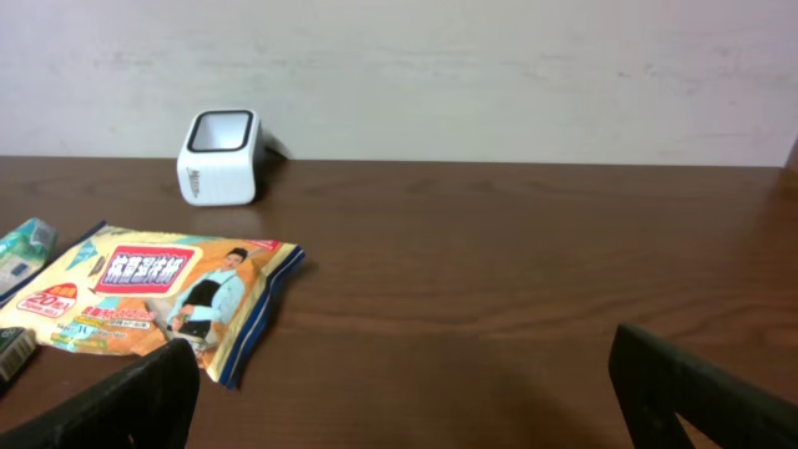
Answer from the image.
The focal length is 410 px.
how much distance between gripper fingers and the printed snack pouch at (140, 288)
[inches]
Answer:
Distance is 11.5in.
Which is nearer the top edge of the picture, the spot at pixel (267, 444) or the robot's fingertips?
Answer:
The robot's fingertips are nearer the top of the picture than the spot at pixel (267, 444).
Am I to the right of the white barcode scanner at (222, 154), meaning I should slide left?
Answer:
yes
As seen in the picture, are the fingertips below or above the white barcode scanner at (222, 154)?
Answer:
In the picture, the fingertips are below the white barcode scanner at (222, 154).
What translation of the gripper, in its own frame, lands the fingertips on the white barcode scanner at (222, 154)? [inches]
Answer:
Move the gripper 8.0in left, 2.0in down and 15.3in forward.
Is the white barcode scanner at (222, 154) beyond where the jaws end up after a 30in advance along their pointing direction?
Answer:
no
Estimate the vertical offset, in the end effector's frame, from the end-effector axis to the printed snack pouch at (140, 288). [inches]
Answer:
The TCP, moving up or down in the gripper's own frame to center on the printed snack pouch at (140, 288), needs to go 4.1in down.
